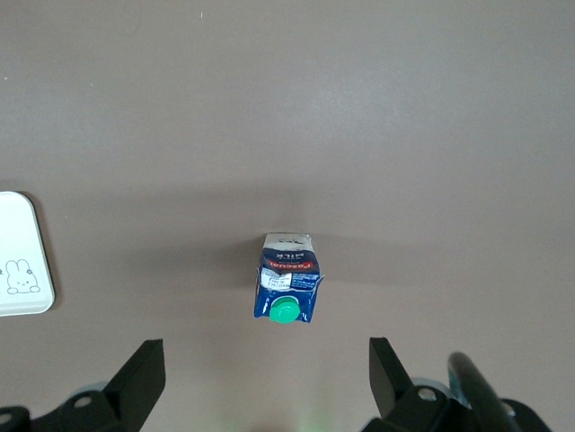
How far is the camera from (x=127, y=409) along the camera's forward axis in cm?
11.6

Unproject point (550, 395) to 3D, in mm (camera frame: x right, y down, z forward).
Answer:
(483, 330, 640)

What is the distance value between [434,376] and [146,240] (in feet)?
1.882

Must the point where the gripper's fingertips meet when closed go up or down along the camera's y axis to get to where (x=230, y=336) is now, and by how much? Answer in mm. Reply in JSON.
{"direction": "down", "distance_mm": 156}

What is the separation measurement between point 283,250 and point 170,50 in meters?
0.351

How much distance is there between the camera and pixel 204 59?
53.1 cm

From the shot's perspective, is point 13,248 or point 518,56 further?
point 13,248

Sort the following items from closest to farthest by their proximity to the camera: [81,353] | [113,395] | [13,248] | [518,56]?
1. [113,395]
2. [518,56]
3. [13,248]
4. [81,353]

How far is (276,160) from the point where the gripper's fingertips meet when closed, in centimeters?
42.5

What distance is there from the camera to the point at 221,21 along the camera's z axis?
1.700 feet

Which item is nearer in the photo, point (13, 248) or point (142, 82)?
point (142, 82)

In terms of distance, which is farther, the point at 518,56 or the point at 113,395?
the point at 518,56

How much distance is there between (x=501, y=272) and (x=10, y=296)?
34.05 inches

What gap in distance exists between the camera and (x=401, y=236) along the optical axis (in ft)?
1.910

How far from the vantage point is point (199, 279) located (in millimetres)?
608

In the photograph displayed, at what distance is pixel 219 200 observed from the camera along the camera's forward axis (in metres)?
0.577

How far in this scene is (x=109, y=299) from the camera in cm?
62.1

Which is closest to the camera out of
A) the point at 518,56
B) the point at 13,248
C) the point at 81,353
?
the point at 518,56

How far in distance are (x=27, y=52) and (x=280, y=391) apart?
0.712 metres

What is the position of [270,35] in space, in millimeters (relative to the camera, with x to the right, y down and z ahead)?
(-28, -274, 521)

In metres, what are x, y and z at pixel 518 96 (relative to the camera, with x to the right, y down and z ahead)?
(0.353, -0.185, 0.530)

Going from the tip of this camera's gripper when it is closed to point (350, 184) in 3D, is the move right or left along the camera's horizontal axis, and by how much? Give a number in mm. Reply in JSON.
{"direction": "right", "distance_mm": 110}

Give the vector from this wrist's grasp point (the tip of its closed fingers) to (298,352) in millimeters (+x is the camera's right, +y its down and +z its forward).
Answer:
(27, 187, 470)

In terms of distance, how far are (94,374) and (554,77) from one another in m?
0.937

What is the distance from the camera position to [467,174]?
557 millimetres

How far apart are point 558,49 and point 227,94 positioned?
1.643ft

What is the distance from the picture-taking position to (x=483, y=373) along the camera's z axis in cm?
63.3
